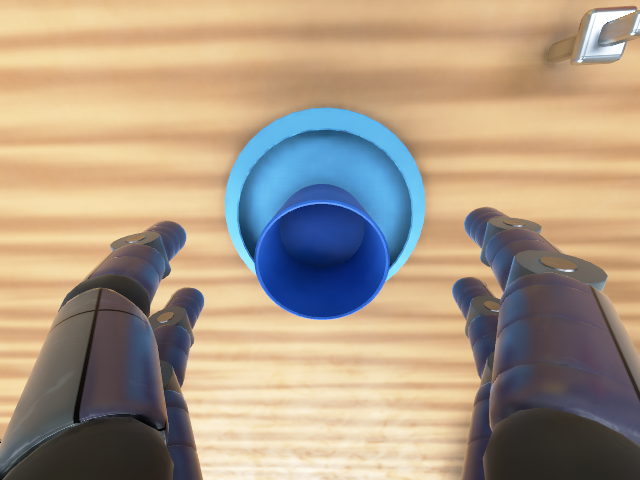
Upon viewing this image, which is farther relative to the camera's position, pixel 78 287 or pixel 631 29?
pixel 631 29

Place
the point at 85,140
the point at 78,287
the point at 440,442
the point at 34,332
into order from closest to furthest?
the point at 78,287 → the point at 85,140 → the point at 34,332 → the point at 440,442

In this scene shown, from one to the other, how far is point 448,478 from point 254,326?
40.3cm

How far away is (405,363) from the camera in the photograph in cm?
30.5

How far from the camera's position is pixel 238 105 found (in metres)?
0.201

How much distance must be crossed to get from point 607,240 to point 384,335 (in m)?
0.232

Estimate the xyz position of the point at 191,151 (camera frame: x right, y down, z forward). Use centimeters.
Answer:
(-10.8, -7.5, 21.5)

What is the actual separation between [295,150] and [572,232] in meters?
0.267

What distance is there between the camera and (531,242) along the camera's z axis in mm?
91

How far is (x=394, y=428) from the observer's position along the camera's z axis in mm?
352

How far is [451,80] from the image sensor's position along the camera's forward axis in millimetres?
193

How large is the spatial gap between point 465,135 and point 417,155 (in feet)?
0.131

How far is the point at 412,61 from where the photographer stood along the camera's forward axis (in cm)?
18.9

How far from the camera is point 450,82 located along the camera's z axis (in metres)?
0.194

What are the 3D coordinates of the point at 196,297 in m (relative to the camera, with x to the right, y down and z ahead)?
(-0.076, 0.035, 0.156)

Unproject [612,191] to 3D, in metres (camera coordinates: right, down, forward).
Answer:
(0.257, -0.043, 0.224)

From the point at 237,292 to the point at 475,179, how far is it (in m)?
0.251

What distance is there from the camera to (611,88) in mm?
194

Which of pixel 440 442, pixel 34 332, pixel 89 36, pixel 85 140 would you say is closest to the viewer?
pixel 89 36

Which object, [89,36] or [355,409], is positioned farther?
[355,409]

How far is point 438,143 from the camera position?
211 mm

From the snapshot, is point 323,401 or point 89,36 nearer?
point 89,36

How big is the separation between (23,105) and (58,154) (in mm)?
39
